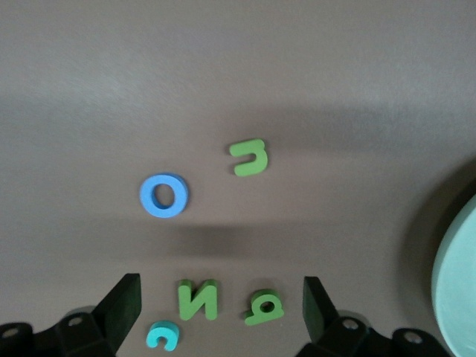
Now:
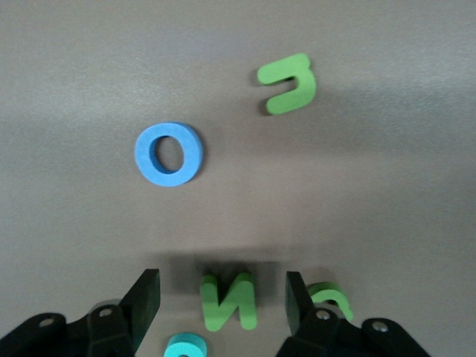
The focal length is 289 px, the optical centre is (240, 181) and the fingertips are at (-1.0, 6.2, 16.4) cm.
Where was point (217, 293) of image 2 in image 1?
[190, 293]
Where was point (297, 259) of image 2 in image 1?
[249, 272]
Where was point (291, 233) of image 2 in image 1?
[246, 253]
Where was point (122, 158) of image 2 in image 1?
[129, 196]
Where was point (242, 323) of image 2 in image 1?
[206, 315]
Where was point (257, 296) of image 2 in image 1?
[219, 296]
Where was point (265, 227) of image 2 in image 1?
[228, 249]
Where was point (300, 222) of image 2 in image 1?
[252, 247]
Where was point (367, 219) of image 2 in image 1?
[298, 248]
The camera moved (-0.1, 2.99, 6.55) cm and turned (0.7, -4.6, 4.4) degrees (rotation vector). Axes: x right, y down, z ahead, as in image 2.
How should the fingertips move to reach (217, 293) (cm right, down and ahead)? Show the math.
In image 1: (190, 293)
Lens distortion: small
With the camera's turn undone = (190, 293) rotated by (-0.7, 4.6, -4.4) degrees = (222, 299)
Shift in y = 299 − 293 = 6 px, too small to triangulate
Estimated depth ≈ 15.5 cm
Right of the camera = (x − centre x) × depth / focal length = (217 − 240) × 15.5 / 289 = -1.2 cm
Down from the camera = (y − centre y) × depth / focal length = (293 − 181) × 15.5 / 289 = 6.0 cm
Offset = (right, down, depth) − fingertips = (-1.2, 6.0, 15.5) − (-1.0, 6.2, 16.4) = (-0.2, -0.2, -0.9) cm
Would the fingertips close on that exact spot? yes
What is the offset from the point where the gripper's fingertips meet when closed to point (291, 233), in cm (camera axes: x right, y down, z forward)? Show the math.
In image 1: (246, 253)
Lens distortion: small
With the camera's turn undone = (246, 253) rotated by (-0.7, 4.6, -4.4) degrees = (275, 256)
Shift in y = 256 − 233 = 23 px
Pixels from centre = 256 − 181 = 75 px
Depth = (focal length × move down − pixels from centre × move ahead) / shift = (289 × 2.99 − 75 × 6.55) / 23 = (864.11 − 491.25) / 23 = 372.86 / 23 = 16.2 cm
Right of the camera = (x − centre x) × depth / focal length = (291 − 240) × 16.2 / 289 = 2.9 cm
Down from the camera = (y − centre y) × depth / focal length = (233 − 181) × 16.2 / 289 = 2.9 cm
Offset = (right, down, depth) − fingertips = (2.9, 2.9, 16.2) − (-1.0, 6.2, 16.4) = (3.9, -3.3, -0.2) cm
Would the fingertips close on that exact spot? no
